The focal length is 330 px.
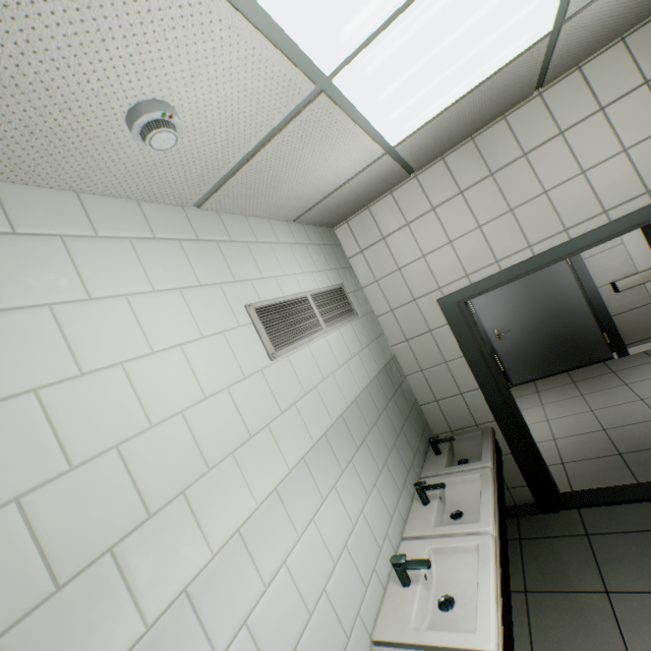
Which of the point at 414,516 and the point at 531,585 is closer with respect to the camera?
the point at 414,516

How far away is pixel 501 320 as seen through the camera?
5676 mm

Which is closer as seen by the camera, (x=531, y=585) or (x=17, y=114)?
(x=17, y=114)

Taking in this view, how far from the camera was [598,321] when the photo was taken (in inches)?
201

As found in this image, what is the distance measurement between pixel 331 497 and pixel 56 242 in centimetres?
165

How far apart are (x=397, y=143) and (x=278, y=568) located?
246cm

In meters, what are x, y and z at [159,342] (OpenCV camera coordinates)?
(-0.66, 0.07, 1.29)

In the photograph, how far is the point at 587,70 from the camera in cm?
228

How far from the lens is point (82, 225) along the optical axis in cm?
123

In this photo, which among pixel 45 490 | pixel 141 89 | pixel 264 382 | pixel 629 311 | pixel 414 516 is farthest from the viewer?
pixel 629 311

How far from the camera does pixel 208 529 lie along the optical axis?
3.79ft

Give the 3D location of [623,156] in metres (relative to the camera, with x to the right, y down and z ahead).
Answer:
(2.09, -1.19, 2.29)

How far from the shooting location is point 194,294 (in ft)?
5.02

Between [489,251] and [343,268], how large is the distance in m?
1.28

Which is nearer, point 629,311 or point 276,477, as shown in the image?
point 276,477

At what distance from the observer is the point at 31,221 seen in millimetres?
1089

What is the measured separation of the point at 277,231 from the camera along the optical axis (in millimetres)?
2387

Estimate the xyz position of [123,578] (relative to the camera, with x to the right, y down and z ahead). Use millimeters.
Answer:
(-569, 712, 917)

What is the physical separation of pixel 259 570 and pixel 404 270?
2.57 m

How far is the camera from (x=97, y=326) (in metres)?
1.13

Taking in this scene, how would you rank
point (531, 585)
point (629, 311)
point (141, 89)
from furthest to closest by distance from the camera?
point (629, 311) → point (531, 585) → point (141, 89)

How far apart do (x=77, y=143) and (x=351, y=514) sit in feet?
6.68

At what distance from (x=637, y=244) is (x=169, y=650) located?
657cm
